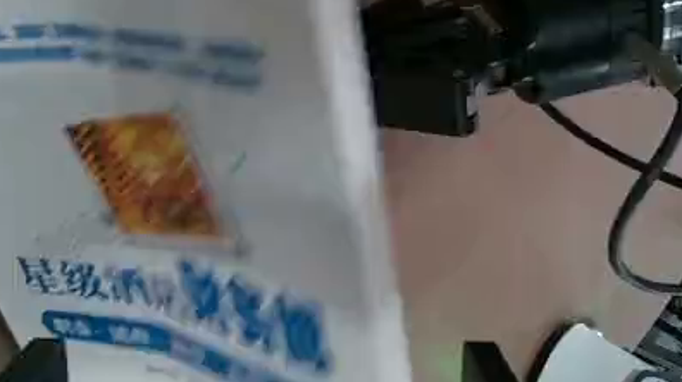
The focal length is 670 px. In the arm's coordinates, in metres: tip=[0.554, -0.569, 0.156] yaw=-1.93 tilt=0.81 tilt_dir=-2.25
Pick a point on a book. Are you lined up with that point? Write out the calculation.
Book: at (107, 45)
Where the gripper would land if lowered straight down: (90, 225)
Offset right in the picture: about 0.002 m
Offset up in the picture: about 0.063 m
Picture right, in the arm's axes = (cos(yaw), sin(yaw)) = (cos(-1.93), sin(-1.93)) = (-0.352, -0.936)
Picture up, in the arm's axes = (-sin(yaw), cos(yaw)) = (0.936, -0.352)
Move = offset right * picture right + offset up * picture up = 0.002 * (-0.352, -0.936) + 0.063 * (0.936, -0.352) = (0.058, -0.024) m
Target = tip + move = (0.554, -0.569) + (0.058, -0.024) = (0.612, -0.593) m
Distance to move = sqrt(0.058^2 + (-0.024)^2) = 0.063 m
Lined up (within 0.02 m)? 0.063 >= 0.02, so no
